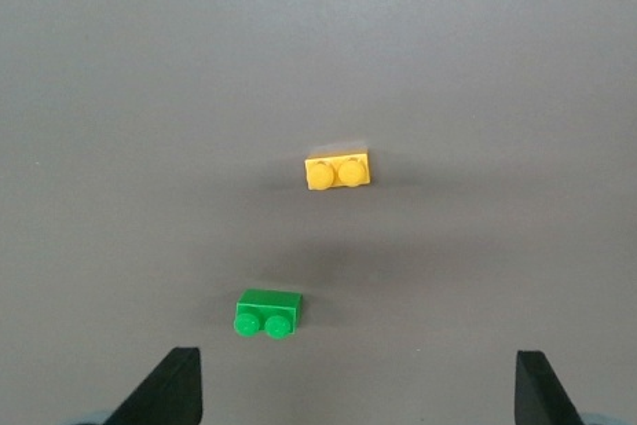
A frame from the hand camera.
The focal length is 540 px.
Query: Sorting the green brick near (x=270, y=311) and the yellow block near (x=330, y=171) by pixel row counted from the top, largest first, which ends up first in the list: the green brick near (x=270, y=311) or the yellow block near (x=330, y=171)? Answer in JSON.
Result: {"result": "the green brick"}
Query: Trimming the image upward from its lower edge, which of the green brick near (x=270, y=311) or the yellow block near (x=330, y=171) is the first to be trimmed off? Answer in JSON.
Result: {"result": "the green brick"}
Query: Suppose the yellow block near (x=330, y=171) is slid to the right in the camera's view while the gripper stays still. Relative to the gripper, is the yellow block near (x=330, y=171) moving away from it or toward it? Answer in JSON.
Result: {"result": "toward it"}
